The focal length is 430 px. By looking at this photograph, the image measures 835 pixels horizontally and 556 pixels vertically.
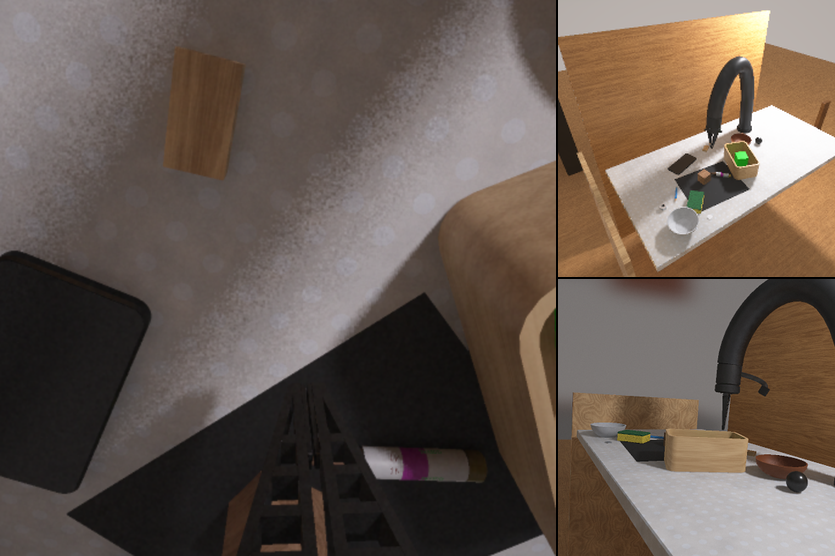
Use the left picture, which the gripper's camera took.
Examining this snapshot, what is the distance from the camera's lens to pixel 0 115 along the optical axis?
17.3 centimetres

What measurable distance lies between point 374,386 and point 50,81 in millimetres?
206

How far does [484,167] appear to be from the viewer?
7.01 inches

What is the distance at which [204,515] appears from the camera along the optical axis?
0.29 metres

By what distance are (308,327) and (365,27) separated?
0.13 meters

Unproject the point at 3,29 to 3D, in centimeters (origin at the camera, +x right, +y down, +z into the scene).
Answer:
(-10.0, -9.1, 15.9)

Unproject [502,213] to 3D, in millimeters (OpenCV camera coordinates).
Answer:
(84, -24, 158)

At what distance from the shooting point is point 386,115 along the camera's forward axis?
169 mm

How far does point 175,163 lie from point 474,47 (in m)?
0.12

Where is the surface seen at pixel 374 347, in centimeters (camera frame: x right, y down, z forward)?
(5.0, 3.6, 22.1)

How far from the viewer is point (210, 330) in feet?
0.72

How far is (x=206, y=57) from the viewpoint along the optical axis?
15.1 cm

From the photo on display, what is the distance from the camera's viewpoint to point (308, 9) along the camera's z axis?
15.4 cm

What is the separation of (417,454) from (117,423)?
0.570 feet

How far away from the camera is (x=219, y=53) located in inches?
6.33

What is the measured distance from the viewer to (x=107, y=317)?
206 millimetres

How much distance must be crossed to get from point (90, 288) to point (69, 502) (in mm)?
170
